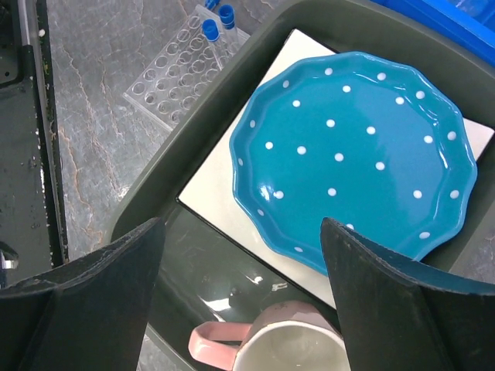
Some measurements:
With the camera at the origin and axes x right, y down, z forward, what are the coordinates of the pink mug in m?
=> 0.042, 0.142, 0.281
